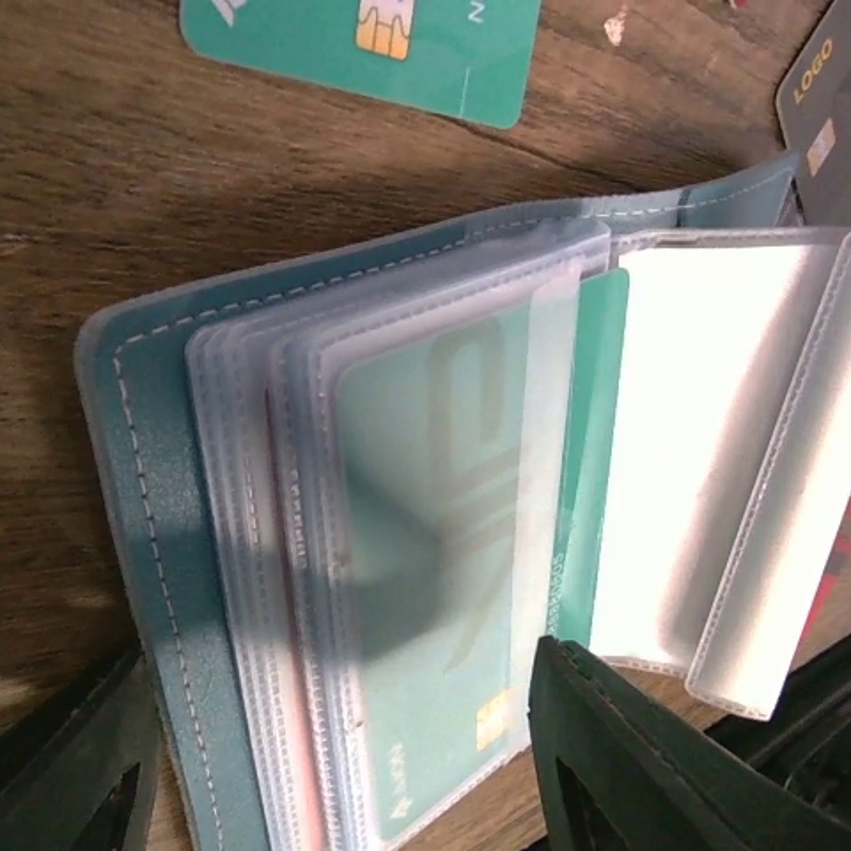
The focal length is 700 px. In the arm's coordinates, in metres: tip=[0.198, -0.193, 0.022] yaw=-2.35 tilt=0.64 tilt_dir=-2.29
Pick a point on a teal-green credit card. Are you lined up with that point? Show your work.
Teal-green credit card: pixel (451, 57)
Where the gripper would land if lowered vertically: (346, 684)
Gap right in the picture ≈ 0.030 m
Gap up in the picture ≈ 0.079 m
Picture right, in the arm's axes = (cos(yaw), sin(yaw)) = (cos(-2.35), sin(-2.35)) = (-0.703, -0.711)
Picture up, in the arm's axes = (-sin(yaw), cos(yaw)) = (0.711, -0.703)
Move = gap right * picture right + gap up * picture up = 0.030 * (-0.703, -0.711) + 0.079 * (0.711, -0.703) = (0.035, -0.077) m
Goal = tip + move = (0.198, -0.193) + (0.035, -0.077) = (0.233, -0.270) m
Length of the move = sqrt(0.035^2 + (-0.077)^2) = 0.085 m
Lined up (within 0.02 m)? 0.085 >= 0.02, so no
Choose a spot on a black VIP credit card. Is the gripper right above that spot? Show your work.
Black VIP credit card: pixel (841, 93)
Where the gripper would land if lowered vertically: (346, 684)
Gap right in the picture ≈ 0.157 m
Gap up in the picture ≈ 0.078 m
Picture right, in the arm's axes = (cos(yaw), sin(yaw)) = (cos(-2.35), sin(-2.35)) = (-0.703, -0.711)
Picture up, in the arm's axes = (-sin(yaw), cos(yaw)) = (0.711, -0.703)
Move = gap right * picture right + gap up * picture up = 0.157 * (-0.703, -0.711) + 0.078 * (0.711, -0.703) = (-0.055, -0.166) m
Goal = tip + move = (0.198, -0.193) + (-0.055, -0.166) = (0.143, -0.359) m
Length of the move = sqrt((-0.055)^2 + (-0.166)^2) = 0.175 m
Lined up (within 0.02 m)? 0.175 >= 0.02, so no
